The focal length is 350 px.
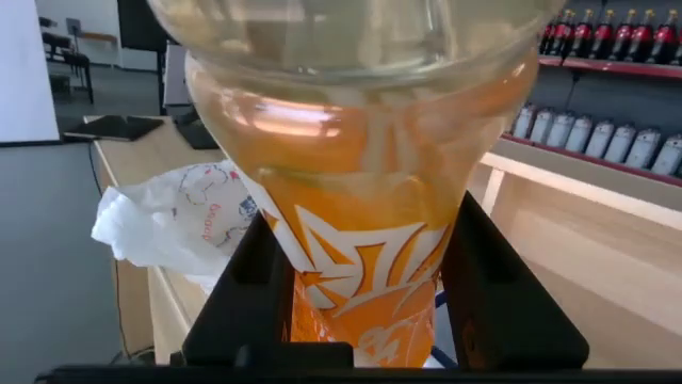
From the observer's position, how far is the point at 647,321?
1.358ft

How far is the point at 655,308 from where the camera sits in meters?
0.41

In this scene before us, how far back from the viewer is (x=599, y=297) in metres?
0.45

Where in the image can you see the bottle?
(362, 213)

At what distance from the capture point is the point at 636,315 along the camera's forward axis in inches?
16.59

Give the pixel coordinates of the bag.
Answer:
(182,213)

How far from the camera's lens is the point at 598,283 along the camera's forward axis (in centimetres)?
45.0
